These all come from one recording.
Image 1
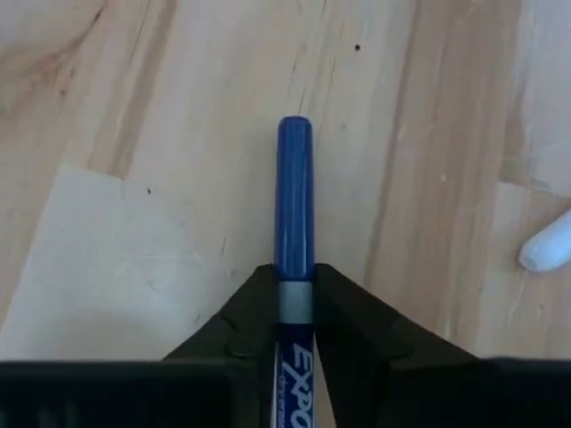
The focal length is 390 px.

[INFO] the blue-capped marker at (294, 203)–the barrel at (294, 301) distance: 2.5 cm
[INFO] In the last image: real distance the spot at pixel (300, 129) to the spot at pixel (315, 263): 3.7 cm
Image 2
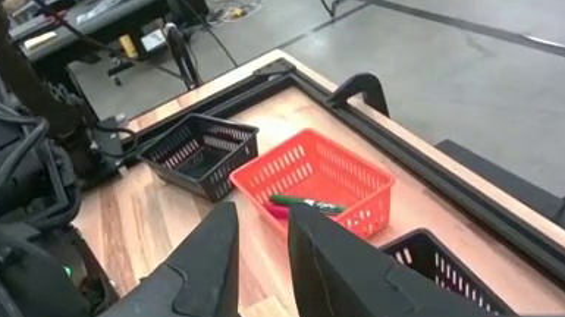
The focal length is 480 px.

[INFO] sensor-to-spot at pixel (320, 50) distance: 301.3 cm
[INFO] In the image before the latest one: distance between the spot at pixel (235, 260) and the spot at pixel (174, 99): 5.2 cm
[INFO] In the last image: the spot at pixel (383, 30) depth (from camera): 295.2 cm
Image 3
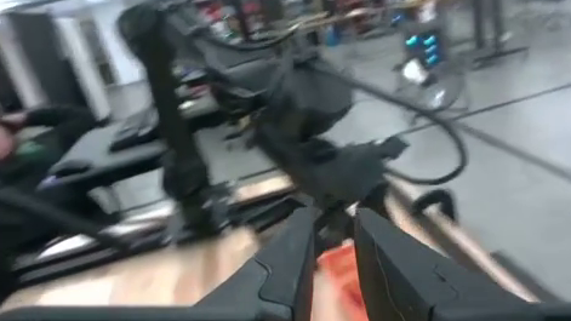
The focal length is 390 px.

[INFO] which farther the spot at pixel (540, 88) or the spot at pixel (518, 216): The spot at pixel (540, 88)
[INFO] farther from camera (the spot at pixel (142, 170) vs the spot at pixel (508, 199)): The spot at pixel (508, 199)
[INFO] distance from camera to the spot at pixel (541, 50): 460.7 cm
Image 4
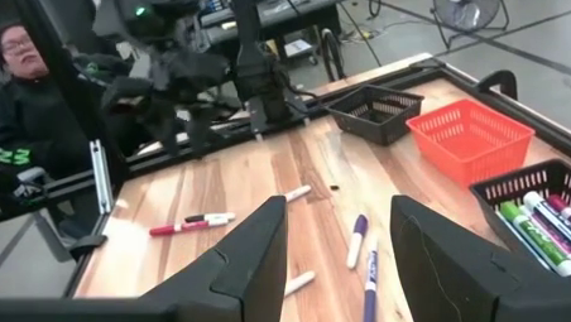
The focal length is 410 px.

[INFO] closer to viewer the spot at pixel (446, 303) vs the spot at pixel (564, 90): The spot at pixel (446, 303)
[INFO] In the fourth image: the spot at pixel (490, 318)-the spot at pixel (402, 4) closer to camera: The spot at pixel (490, 318)
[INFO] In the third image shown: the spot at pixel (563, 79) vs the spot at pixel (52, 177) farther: The spot at pixel (563, 79)
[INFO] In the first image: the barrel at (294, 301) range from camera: 9.6 cm
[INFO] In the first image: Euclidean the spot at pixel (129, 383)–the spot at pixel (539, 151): 12.8 cm
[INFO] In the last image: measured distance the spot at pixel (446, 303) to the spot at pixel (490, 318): 1.4 cm
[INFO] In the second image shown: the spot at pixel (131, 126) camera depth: 84.0 cm
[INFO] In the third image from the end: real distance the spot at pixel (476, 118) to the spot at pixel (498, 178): 124.3 cm
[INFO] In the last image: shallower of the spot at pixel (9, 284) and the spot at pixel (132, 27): The spot at pixel (132, 27)
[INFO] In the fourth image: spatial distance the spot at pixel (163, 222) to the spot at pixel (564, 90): 247.6 cm
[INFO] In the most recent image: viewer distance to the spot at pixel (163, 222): 70.0 cm
